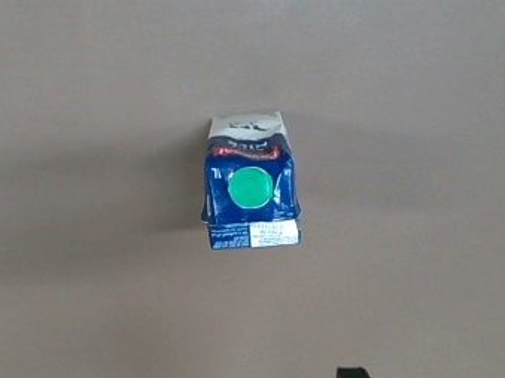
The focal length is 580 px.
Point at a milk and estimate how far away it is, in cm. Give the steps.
Position in the image: (251, 185)
Endpoints: (205, 184), (294, 178)
Size in the image = sqrt((294 - 205)^2 + (184 - 178)^2) = 89 px
Actual size: about 7.1 cm
Distance from the camera = focal length * actual size / size in the image = 580 * 7.1 / 89 = 46.3 cm
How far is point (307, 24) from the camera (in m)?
0.614
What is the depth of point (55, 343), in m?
0.708
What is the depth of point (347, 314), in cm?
68.5
